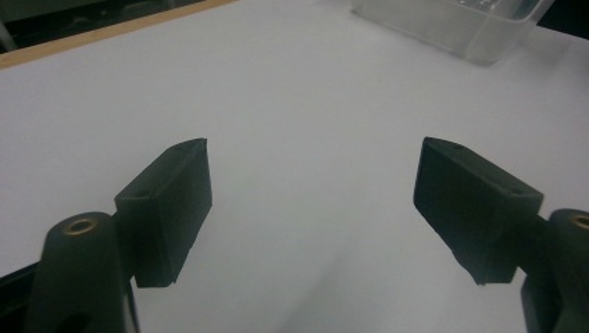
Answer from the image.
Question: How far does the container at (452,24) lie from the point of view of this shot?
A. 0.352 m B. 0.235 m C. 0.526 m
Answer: A

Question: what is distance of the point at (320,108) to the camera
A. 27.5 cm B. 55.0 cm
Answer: A

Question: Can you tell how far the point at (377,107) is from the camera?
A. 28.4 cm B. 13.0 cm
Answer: A

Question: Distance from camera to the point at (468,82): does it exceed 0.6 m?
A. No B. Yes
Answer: A

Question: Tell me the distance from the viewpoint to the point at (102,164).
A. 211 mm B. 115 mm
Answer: A

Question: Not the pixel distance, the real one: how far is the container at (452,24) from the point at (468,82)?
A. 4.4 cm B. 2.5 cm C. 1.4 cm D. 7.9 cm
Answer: D

